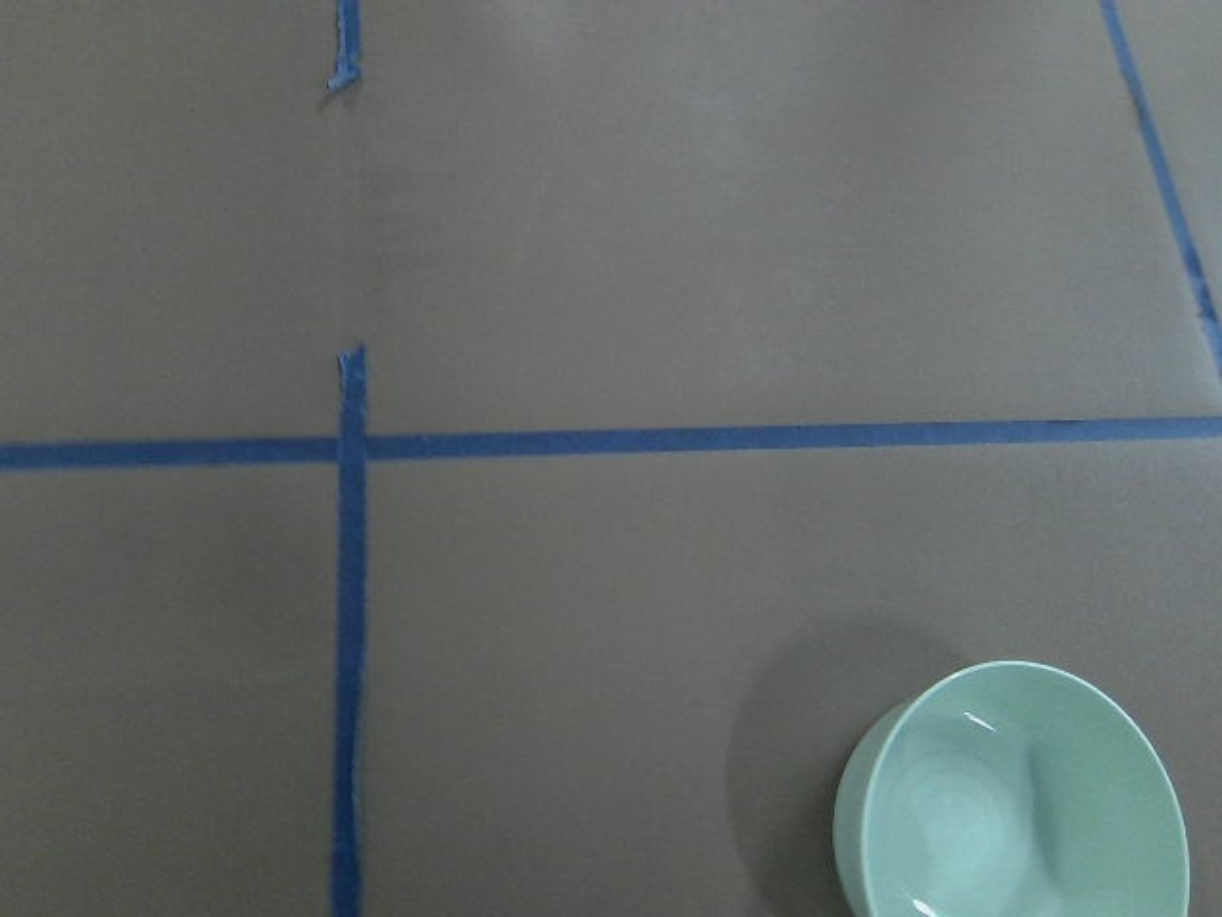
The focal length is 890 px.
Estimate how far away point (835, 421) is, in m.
0.368
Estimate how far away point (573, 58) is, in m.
0.391
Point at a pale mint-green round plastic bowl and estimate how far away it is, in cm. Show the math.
Location: (1007, 793)
Edge pixels: (841, 789), (1171, 789)
Size in pixels = 1171 - 841 = 330 px
Actual size ~ 11.7 cm
Depth = focal length * actual size / size in pixels = 890 * 11.7 / 330 = 31.6 cm
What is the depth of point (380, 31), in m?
0.374
